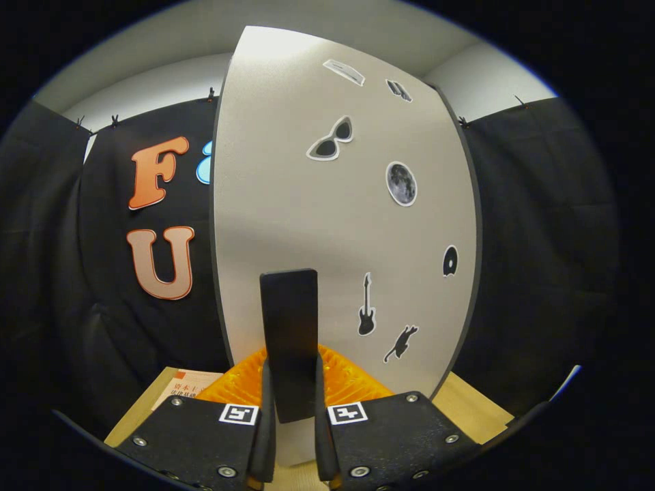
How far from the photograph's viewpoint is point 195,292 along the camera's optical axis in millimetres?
614

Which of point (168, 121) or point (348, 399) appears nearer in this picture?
point (348, 399)

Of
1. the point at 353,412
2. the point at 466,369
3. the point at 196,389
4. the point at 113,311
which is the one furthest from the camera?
the point at 466,369

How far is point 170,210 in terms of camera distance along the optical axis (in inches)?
23.51

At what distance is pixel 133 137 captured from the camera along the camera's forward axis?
0.551 meters

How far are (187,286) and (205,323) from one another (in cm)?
15.7

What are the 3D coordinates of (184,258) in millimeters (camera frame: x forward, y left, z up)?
(605, 450, -43)

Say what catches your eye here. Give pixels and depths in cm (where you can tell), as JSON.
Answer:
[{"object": "wooden worktop", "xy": [467, 406]}, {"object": "shoe cabinet door", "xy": [331, 225]}, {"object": "paper", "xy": [187, 385], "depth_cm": 38.1}, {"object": "moon", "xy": [401, 183]}, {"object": "guitar", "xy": [366, 307]}, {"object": "cat", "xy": [401, 343]}]

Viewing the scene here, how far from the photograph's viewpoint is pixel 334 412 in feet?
0.207

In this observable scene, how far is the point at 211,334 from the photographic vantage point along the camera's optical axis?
625mm

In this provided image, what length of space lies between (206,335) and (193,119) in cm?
93.1

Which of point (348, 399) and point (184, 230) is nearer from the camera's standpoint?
point (348, 399)

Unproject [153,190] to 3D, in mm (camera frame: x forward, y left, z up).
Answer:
(582, 594, 232)

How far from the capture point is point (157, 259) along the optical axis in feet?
1.920

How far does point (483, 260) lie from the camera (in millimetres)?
921

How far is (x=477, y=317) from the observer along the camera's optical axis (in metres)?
0.911

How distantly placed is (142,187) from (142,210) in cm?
10.4

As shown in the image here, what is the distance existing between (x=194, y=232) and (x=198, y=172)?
0.778 ft
